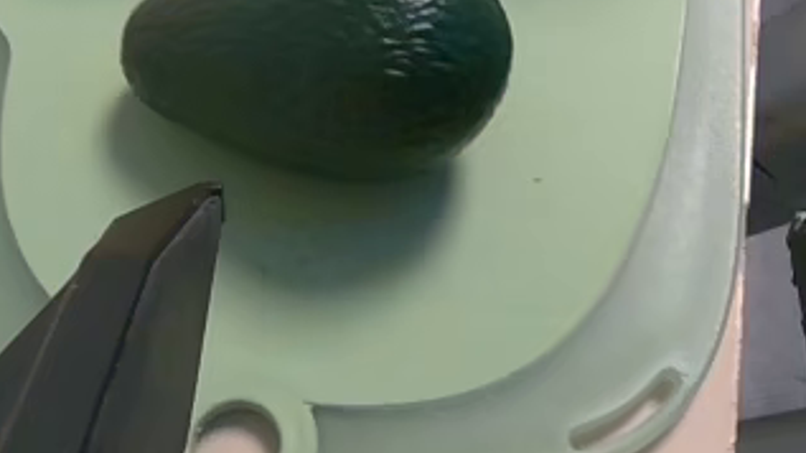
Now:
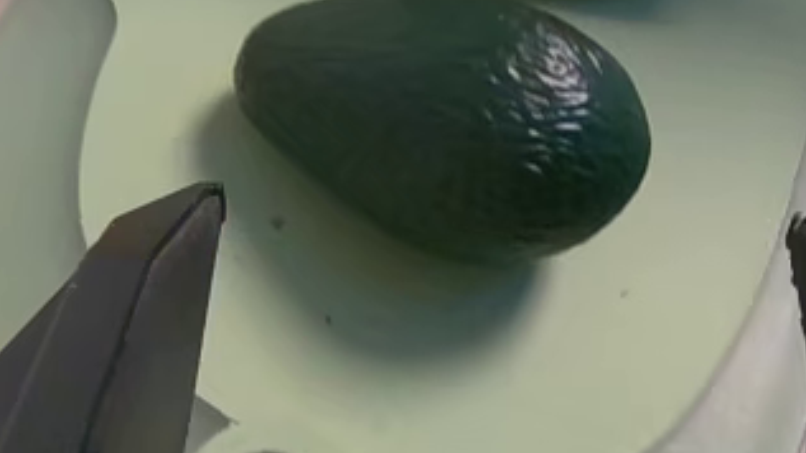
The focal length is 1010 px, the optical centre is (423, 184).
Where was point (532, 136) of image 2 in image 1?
[387, 44]
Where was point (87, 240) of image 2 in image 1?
[25, 251]
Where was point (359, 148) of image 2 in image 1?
[237, 99]
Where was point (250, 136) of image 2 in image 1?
[151, 118]
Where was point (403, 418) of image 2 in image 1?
[350, 341]
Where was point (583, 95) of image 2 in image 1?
out of view
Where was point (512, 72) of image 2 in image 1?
out of view
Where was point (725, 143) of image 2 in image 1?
[609, 20]
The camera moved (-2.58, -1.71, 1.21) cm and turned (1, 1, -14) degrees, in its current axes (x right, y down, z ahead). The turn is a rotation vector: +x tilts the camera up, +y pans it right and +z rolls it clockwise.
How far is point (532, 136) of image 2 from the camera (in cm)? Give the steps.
Match in image 1: (387, 44)
Lens distortion: small
Corrected for the turn = (387, 44) rotated by (-1, -1, 14) degrees = (402, 55)
Shift in x = 402 - 532 = -130 px
Pixels from centre = 402 - 423 = -21 px
Depth = (focal length * move right - pixels from centre * move ahead) / shift = (1010 * (-2.58) - (-21) * 1.21) / (-130) = (-2605.8 - (-25.41)) / (-130) = -2580.39 / (-130) = 19.8 cm
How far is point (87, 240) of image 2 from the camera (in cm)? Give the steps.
Match in image 1: (25, 251)
Lens distortion: small
Corrected for the turn = (25, 251) rotated by (-1, -1, 14) degrees = (-2, 168)
Shift in x = -2 - 87 = -89 px
Pixels from centre = -2 - 423 = -425 px
Depth = (focal length * move right - pixels from centre * move ahead) / shift = (1010 * (-2.58) - (-425) * 1.21) / (-89) = (-2605.8 - (-514.25)) / (-89) = -2091.55 / (-89) = 23.5 cm
